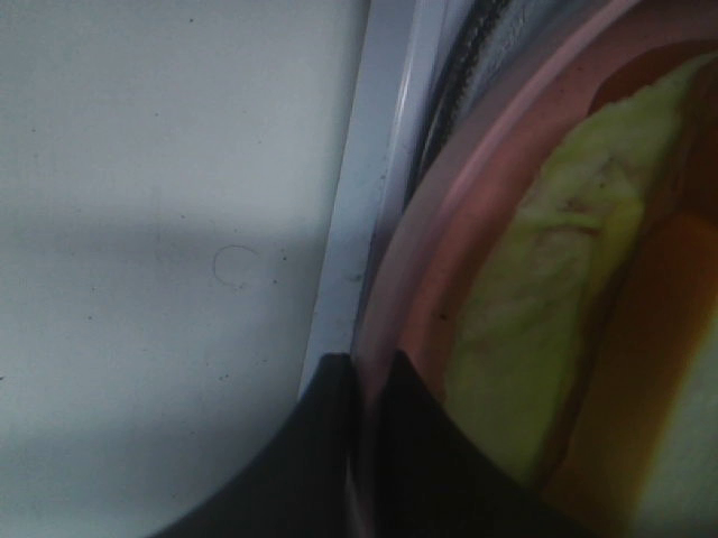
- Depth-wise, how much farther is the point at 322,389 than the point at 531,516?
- 1.3 inches
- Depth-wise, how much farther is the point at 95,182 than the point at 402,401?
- 2.5 inches
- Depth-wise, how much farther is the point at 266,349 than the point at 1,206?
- 1.5 inches
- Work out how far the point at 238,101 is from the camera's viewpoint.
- 6.7 inches
